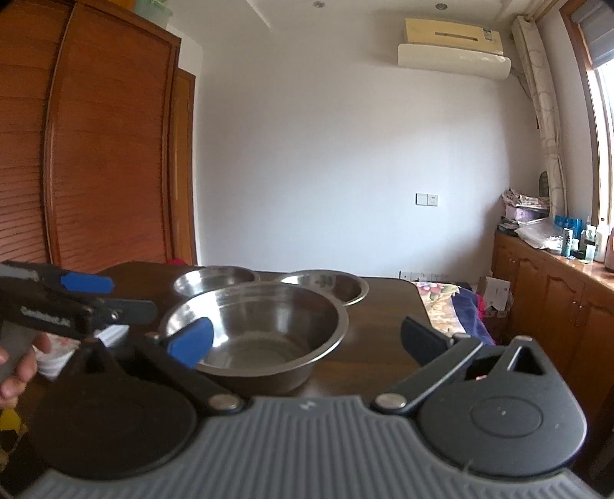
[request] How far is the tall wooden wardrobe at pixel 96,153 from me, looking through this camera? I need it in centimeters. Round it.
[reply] 81
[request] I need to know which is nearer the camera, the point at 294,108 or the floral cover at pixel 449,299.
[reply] floral cover at pixel 449,299
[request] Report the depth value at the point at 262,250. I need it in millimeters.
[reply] 2258
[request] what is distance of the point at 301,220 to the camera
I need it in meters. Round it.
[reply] 2.12
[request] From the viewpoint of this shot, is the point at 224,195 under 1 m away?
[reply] no
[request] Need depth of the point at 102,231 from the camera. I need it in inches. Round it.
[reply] 35
